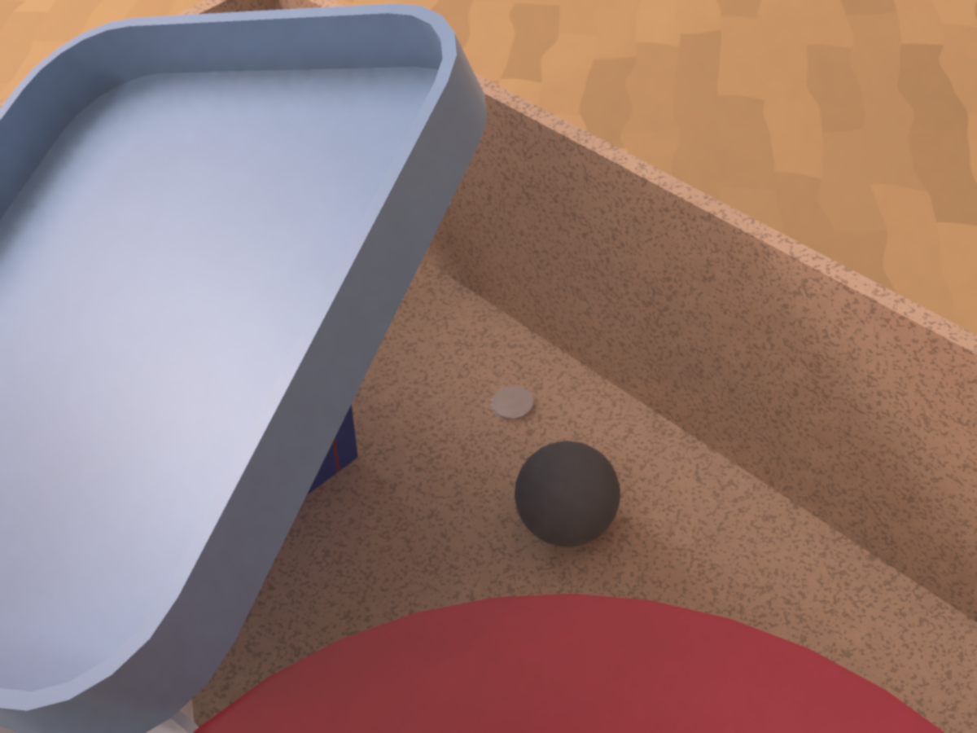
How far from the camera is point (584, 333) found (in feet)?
1.761

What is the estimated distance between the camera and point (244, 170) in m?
0.441

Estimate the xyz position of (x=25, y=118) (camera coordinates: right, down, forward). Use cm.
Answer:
(-17.7, -9.5, 48.5)

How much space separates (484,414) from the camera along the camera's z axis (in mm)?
535

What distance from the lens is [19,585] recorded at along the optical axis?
362mm

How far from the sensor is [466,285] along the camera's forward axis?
0.590m

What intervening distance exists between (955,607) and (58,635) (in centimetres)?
30.5

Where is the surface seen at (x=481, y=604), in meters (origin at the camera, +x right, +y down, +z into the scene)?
(-0.002, 0.066, 0.352)

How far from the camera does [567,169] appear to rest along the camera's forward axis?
1.581ft

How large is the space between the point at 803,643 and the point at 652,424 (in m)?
0.114

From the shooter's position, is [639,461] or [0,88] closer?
[639,461]

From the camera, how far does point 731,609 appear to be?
18.14 inches

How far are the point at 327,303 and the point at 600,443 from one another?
19.9 cm

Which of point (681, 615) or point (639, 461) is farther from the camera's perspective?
point (639, 461)

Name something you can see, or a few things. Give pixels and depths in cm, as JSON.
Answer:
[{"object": "ball", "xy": [567, 493], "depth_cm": 45.8}]

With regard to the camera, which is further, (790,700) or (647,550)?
(647,550)

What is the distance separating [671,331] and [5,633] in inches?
10.30

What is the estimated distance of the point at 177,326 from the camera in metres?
0.405
